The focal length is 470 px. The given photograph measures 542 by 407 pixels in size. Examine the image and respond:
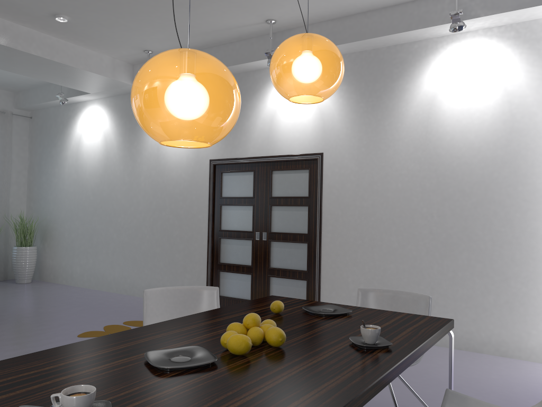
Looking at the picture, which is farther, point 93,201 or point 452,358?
point 93,201

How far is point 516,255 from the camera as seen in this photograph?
4.44m

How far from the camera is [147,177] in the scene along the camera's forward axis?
722cm

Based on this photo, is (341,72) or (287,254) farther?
(287,254)

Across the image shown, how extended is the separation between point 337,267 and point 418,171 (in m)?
1.41

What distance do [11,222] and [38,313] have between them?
364cm

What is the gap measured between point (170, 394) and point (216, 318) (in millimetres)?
985

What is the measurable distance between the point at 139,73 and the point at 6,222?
8464 mm

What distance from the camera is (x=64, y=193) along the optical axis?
8.37 meters

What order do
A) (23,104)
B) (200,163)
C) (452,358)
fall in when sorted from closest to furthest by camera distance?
(452,358)
(200,163)
(23,104)

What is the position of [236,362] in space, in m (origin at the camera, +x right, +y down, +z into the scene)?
(-0.12, 0.56, 1.65)

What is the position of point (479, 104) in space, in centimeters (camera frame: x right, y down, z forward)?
(207, -98, 467)

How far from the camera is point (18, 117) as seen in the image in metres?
8.90

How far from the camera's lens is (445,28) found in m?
4.69

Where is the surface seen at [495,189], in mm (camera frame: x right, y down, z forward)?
(2179, -131, 4564)

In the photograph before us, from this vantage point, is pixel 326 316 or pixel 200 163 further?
pixel 200 163

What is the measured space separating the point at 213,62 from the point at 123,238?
6.49 m

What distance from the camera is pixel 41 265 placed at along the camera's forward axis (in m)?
8.69

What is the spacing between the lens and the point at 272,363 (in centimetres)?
164

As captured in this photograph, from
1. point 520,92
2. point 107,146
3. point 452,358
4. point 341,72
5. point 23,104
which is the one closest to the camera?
point 341,72

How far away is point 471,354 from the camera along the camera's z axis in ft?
14.9

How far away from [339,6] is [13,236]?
7306mm

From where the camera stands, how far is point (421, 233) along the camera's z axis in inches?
194
